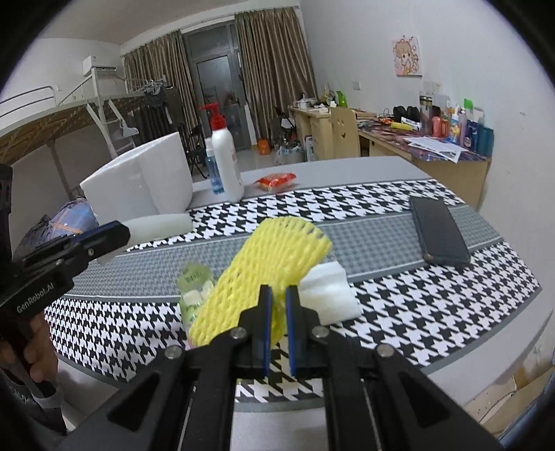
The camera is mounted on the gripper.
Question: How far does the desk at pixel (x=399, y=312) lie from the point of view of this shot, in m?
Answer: 0.180

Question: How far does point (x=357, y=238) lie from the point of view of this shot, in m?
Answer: 0.278

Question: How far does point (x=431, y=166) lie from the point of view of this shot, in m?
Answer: 0.548

